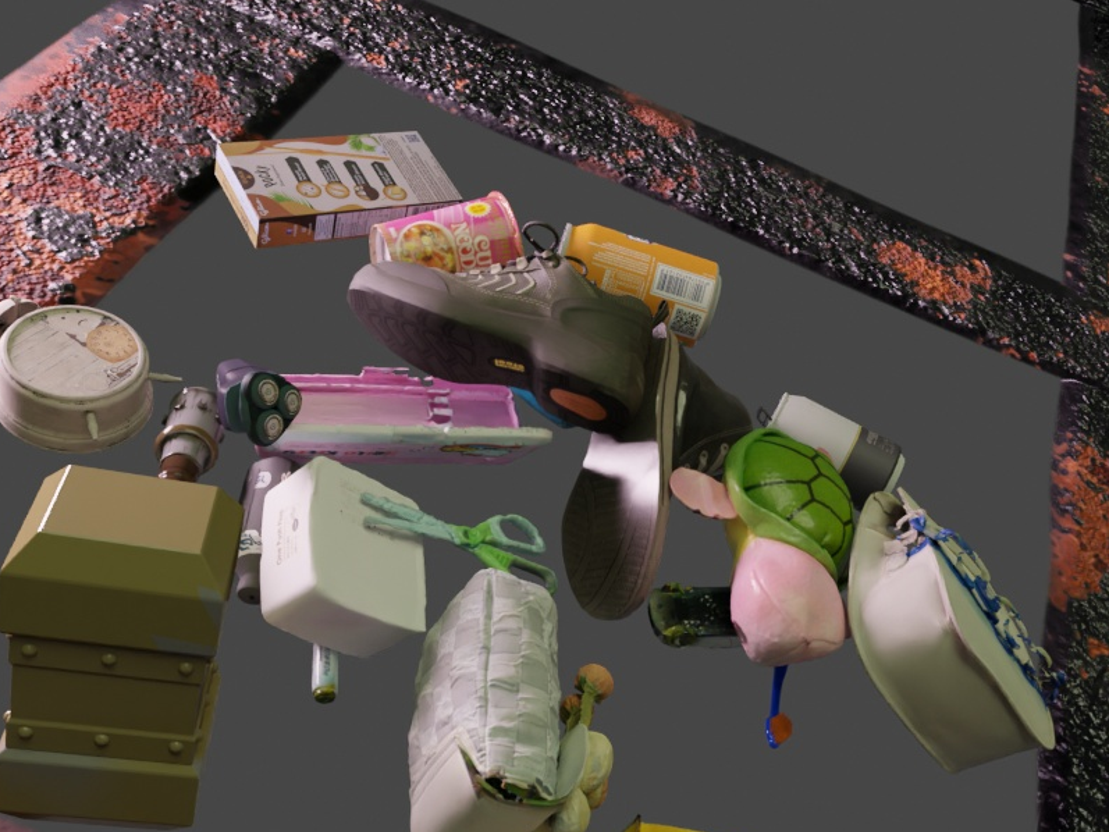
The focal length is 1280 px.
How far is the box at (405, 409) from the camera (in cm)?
93.6
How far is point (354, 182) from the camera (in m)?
1.110
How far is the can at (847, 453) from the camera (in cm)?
107.0
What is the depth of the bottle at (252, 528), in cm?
85.4
